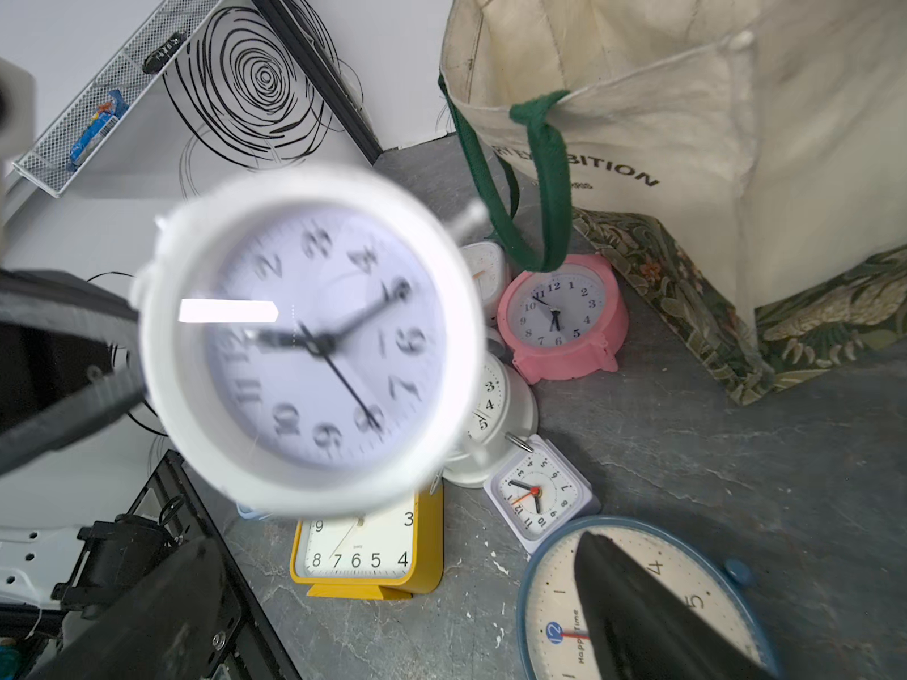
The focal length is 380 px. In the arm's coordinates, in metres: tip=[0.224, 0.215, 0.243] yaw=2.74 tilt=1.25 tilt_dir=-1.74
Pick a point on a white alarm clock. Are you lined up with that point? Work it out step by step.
White alarm clock: pixel (539, 492)
Spot straight below the gripper: (609, 640)
Gap right in the picture ≈ -0.015 m
Gap up in the picture ≈ 0.082 m
Picture right, in the arm's axes = (cos(yaw), sin(yaw)) = (cos(2.74), sin(2.74)) = (-0.920, 0.391)
Picture up, in the arm's axes = (-sin(yaw), cos(yaw)) = (-0.391, -0.920)
Move = gap right × picture right + gap up × picture up = -0.015 × (-0.920, 0.391) + 0.082 × (-0.391, -0.920) = (-0.018, -0.081) m
Goal = tip + move = (0.224, 0.215) + (-0.018, -0.081) = (0.206, 0.134) m
Length of the move = √((-0.018)² + (-0.081)²) = 0.083 m
Lined up (within 0.02 m)? 0.083 ≥ 0.02, so no
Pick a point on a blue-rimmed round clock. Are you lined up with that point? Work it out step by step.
Blue-rimmed round clock: pixel (554, 643)
Spot straight below the gripper: (609, 640)
Gap right in the picture ≈ -0.026 m
Gap up in the picture ≈ -0.002 m
Picture right, in the arm's axes = (cos(yaw), sin(yaw)) = (cos(2.74), sin(2.74)) = (-0.920, 0.391)
Picture up, in the arm's axes = (-sin(yaw), cos(yaw)) = (-0.391, -0.920)
Move = gap right × picture right + gap up × picture up = -0.026 × (-0.920, 0.391) + (-0.002) × (-0.391, -0.920) = (0.025, -0.008) m
Goal = tip + move = (0.224, 0.215) + (0.025, -0.008) = (0.249, 0.207) m
Length of the move = √(0.025² + (-0.008)²) = 0.026 m
Lined up (within 0.02 m)? 0.026 ≥ 0.02, so no
